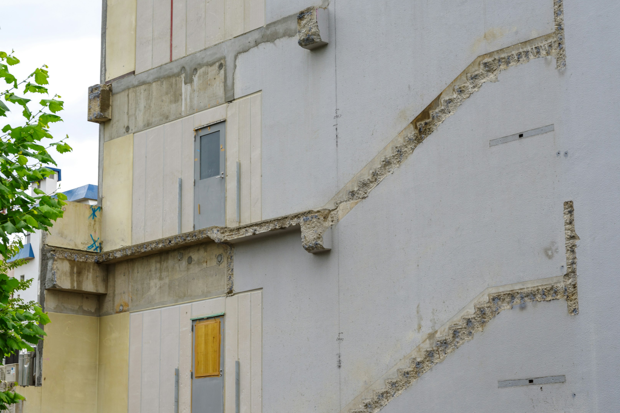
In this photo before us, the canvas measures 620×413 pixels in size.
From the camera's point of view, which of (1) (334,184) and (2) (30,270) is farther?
(2) (30,270)

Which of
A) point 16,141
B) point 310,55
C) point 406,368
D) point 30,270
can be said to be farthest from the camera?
point 30,270

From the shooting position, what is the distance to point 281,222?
1760 centimetres

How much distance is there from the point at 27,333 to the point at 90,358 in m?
8.88

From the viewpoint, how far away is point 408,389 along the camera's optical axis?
1501cm

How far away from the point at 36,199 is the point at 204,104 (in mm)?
7549

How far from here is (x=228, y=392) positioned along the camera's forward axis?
18157 millimetres

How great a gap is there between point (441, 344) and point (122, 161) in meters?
10.1

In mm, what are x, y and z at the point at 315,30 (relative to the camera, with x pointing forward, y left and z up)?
(17631, -109, 3383)

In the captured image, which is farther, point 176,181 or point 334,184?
point 176,181

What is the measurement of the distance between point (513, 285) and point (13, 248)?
13615mm

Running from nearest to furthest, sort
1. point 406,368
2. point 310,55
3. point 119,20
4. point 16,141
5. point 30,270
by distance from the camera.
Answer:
point 16,141 → point 406,368 → point 310,55 → point 119,20 → point 30,270

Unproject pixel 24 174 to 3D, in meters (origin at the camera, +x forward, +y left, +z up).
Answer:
(12.51, 3.89, 0.43)

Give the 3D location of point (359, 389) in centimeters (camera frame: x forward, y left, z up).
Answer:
(1594, -87, -318)

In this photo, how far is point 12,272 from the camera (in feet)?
177

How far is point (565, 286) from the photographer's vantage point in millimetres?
13709

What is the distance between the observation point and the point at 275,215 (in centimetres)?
1817

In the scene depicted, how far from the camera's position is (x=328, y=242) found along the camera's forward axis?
1691cm

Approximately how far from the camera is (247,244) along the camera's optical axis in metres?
18.6

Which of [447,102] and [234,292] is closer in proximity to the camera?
[447,102]

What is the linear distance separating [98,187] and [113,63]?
309cm

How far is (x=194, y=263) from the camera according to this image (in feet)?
64.8

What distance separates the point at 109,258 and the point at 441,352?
368 inches
